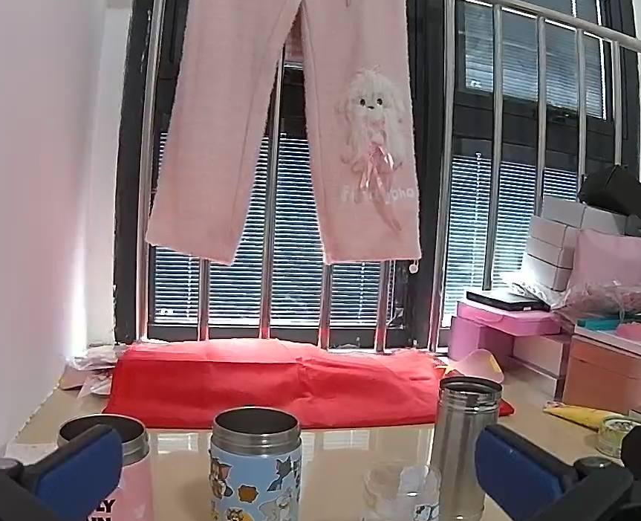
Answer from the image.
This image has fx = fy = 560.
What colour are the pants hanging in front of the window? The hanging pants are pink.
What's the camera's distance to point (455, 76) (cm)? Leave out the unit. 127
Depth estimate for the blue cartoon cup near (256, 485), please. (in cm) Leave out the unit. 44
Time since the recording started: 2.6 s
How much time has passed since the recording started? 2.6 seconds have passed since the recording started.
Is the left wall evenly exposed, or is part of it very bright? Part of the left wall near the window is very bright and looks washed out.
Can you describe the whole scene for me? Several open cups and bottles stand on a shiny surface in front of a barred window with blinds behind it. A pair of pants hangs in front of the bars, and a cloth-like item lies along the base of the window. Boxes and other items are stacked on the right, and dark gripper fingers show at the lower left and right.
